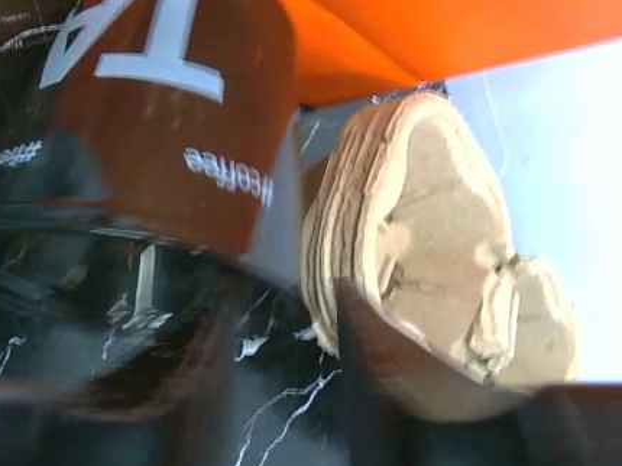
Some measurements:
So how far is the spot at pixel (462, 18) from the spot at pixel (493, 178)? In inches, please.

Just about 3.5 in.

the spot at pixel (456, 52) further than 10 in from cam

No.

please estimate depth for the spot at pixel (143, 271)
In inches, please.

6.8 in from the camera.

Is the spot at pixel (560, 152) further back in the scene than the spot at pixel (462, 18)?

Yes.

